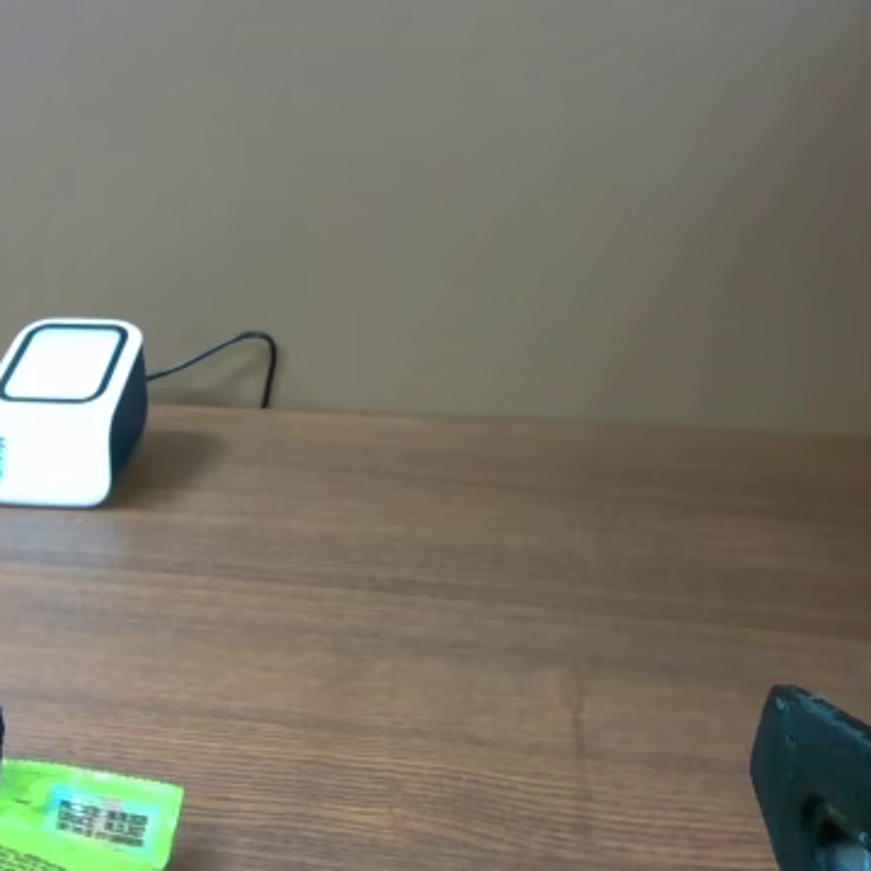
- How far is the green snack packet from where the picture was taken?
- about 10.5 inches
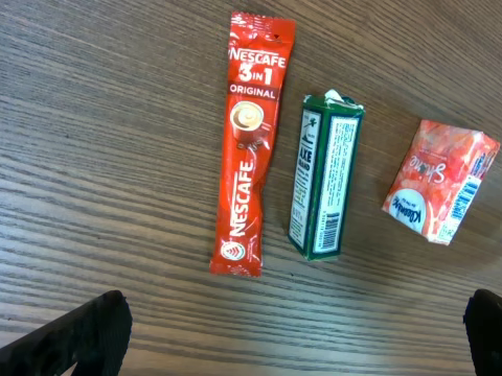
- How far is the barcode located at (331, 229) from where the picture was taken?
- about 8.2 inches
